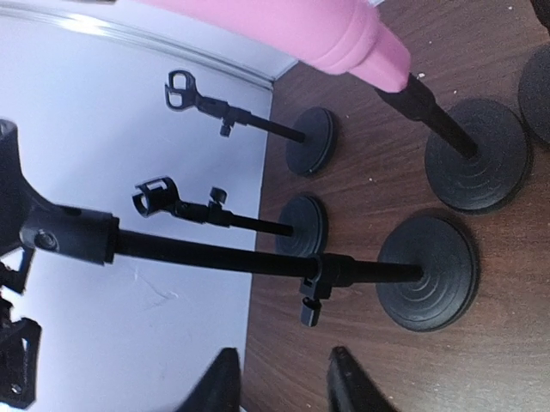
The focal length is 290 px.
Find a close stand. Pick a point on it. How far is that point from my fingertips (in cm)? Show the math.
Where the fingertips would meet: at (283, 359), depth ~ 9.2 cm
Close stand: at (301, 231), depth ~ 40.6 cm
Ahead = object depth - fingertip depth = 40.6 - 9.2 = 31.4 cm
Right of the fingertips ~ 2.9 cm
Down from the fingertips ~ -1.6 cm
Straight-line distance = sqrt(ahead**2 + right**2 + down**2) = sqrt(31.4**2 + 2.9**2 + (-1.6)**2) = 31.6 cm
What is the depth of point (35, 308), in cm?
37.5
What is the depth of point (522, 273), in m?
0.172
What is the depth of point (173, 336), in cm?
50.6
